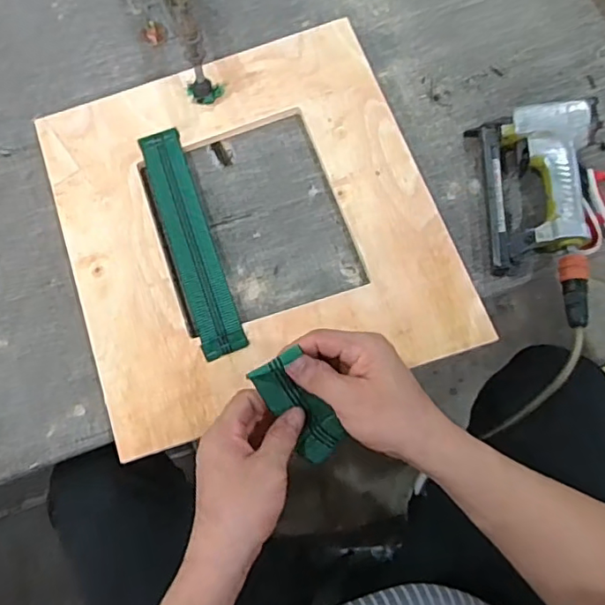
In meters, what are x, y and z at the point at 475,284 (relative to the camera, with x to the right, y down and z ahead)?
(0.190, -0.020, 0.613)

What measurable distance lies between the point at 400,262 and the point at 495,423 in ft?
0.695

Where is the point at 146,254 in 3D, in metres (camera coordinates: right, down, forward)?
(-0.172, -0.053, 0.617)

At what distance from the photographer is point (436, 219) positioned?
2.043 feet

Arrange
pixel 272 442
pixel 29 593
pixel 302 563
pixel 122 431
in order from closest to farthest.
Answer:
pixel 272 442
pixel 122 431
pixel 302 563
pixel 29 593

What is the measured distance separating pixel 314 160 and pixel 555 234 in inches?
11.04

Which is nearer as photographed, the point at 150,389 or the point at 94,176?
the point at 150,389

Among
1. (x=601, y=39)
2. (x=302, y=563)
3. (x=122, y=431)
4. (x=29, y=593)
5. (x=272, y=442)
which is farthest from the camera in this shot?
(x=29, y=593)

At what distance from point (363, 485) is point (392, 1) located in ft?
2.615

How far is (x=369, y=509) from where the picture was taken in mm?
1036

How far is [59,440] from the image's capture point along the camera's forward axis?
574 millimetres

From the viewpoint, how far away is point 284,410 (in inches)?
18.44

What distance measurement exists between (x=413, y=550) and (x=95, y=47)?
796 mm

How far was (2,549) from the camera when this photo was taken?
40.98 inches

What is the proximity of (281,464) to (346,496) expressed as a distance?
0.663 metres

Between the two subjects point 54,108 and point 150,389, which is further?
point 54,108

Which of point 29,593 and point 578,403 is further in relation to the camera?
point 29,593

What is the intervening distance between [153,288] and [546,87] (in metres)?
0.523

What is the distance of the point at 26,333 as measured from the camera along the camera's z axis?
607mm

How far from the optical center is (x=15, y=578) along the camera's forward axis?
1.028 metres

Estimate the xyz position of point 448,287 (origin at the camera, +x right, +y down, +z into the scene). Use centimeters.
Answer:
(15.7, -1.7, 60.0)

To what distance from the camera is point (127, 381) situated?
0.577 meters

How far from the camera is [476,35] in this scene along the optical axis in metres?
0.701
